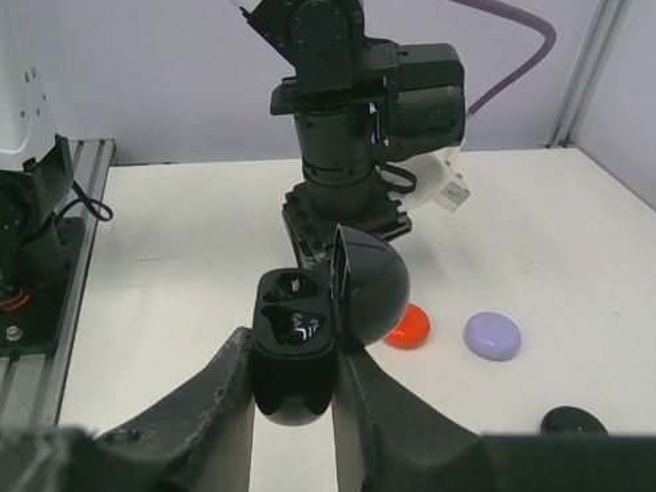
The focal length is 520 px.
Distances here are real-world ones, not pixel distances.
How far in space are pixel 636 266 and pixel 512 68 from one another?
0.38 metres

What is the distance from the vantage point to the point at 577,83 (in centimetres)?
84.8

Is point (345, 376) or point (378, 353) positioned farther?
point (378, 353)

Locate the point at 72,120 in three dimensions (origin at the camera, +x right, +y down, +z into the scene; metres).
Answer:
(-0.365, -0.178, 0.732)

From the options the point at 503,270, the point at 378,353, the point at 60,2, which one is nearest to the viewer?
the point at 378,353

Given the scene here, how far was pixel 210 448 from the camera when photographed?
6.8cm

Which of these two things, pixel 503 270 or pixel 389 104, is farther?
pixel 503 270

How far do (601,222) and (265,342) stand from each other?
653 millimetres

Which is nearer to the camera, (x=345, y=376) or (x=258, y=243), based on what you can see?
(x=345, y=376)

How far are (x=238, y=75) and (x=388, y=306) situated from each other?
68.7cm

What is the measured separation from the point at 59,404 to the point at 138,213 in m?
0.27

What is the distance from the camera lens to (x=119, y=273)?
519 mm

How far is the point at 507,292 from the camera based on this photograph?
54.5 centimetres

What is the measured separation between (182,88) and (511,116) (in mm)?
525

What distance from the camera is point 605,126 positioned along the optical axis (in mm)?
818

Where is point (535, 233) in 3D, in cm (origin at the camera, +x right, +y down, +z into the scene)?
(24.8, -1.4, 63.8)

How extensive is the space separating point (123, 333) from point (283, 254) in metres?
0.19

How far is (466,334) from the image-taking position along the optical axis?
478 millimetres

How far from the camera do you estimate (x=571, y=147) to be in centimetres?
89.4

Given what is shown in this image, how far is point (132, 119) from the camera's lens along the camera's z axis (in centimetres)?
74.9

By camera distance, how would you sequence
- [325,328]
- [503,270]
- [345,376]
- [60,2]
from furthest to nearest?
[60,2] → [503,270] → [325,328] → [345,376]

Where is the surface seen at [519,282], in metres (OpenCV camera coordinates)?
(0.201, 0.040, 0.559)

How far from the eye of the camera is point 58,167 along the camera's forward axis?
0.45m
